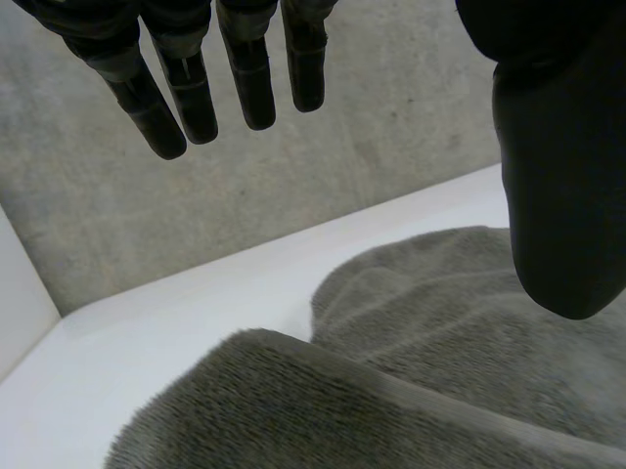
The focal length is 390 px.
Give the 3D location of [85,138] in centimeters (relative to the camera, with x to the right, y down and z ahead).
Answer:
(-35.9, -15.7, 59.9)

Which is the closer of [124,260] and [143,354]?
[143,354]

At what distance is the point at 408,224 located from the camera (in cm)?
59.4

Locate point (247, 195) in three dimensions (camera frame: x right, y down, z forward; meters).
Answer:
(-0.117, -0.074, 0.679)

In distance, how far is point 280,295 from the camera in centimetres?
47.4

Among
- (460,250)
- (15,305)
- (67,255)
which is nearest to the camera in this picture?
(460,250)

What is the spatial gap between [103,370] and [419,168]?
61.2 centimetres

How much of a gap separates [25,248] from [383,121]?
644 mm

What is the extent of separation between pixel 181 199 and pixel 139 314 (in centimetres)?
20.8

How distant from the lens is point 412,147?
28.75 inches

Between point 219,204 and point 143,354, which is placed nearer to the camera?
point 143,354

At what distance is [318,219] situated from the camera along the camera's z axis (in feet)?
2.357

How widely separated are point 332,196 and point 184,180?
26.2cm

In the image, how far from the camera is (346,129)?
692 mm

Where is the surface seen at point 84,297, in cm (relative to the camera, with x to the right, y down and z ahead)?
(-39.3, 10.3, 65.3)

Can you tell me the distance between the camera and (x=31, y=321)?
55.8cm

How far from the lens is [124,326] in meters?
0.514

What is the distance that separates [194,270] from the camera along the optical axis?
0.671 meters

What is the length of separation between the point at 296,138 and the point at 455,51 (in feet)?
1.111

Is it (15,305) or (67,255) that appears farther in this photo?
(67,255)

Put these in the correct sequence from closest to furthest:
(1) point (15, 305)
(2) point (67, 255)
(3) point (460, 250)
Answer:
(3) point (460, 250) → (1) point (15, 305) → (2) point (67, 255)

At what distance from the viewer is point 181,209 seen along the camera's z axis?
0.658 meters

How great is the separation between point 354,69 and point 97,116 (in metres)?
0.430
